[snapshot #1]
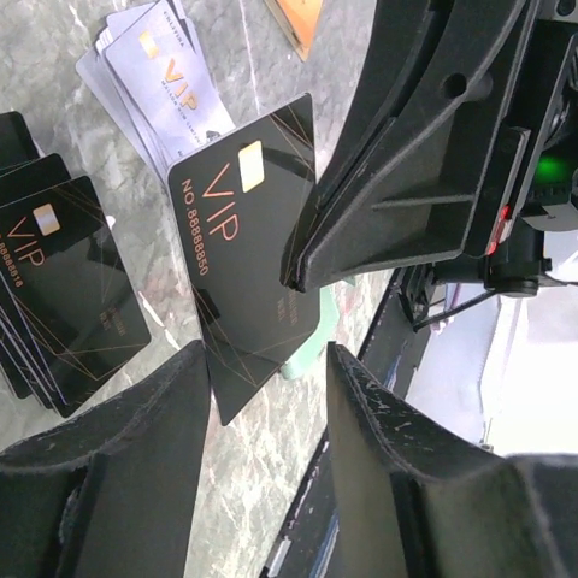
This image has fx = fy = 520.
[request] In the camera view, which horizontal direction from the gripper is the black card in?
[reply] left
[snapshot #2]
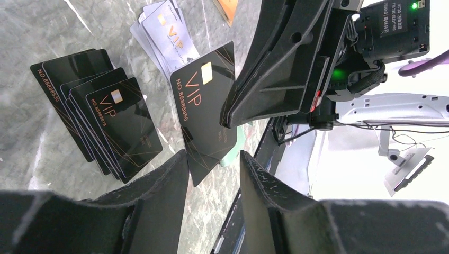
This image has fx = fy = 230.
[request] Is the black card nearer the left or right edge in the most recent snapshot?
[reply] left
